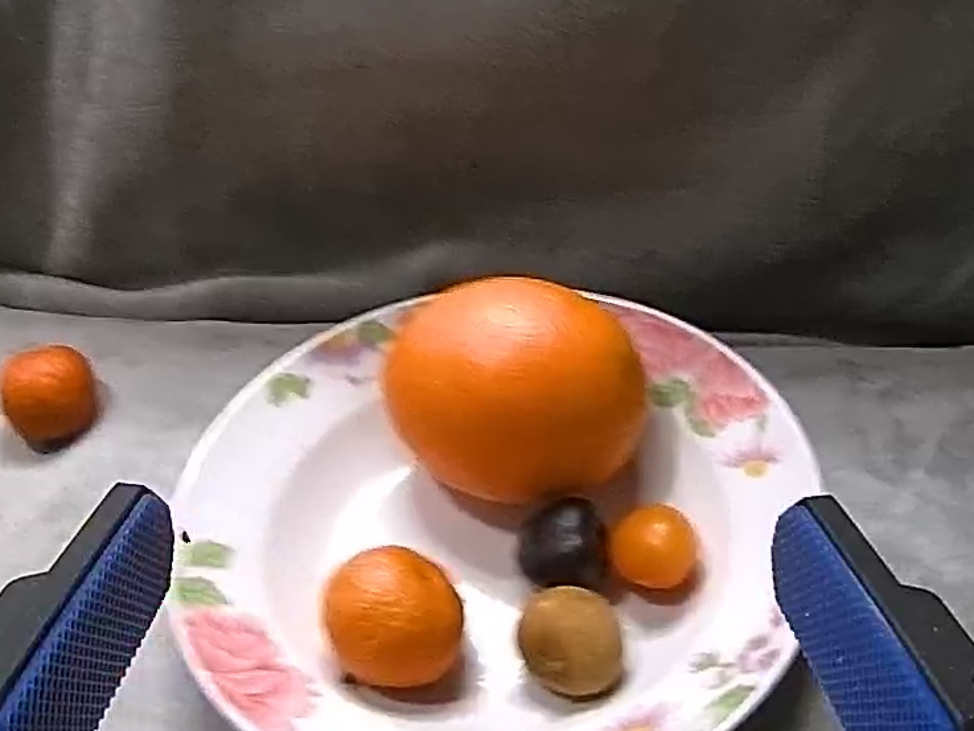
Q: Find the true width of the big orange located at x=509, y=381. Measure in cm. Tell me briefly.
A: The breadth of the big orange located at x=509, y=381 is about 7.1 cm.
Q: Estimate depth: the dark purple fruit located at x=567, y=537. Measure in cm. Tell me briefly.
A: The dark purple fruit located at x=567, y=537 lies at roughly 20.3 cm from the camera.
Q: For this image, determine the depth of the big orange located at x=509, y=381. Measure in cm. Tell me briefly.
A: The big orange located at x=509, y=381 sits 20.7 cm from the camera.
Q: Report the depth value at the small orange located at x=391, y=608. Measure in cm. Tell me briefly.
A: The small orange located at x=391, y=608 sits 18.0 cm from the camera.
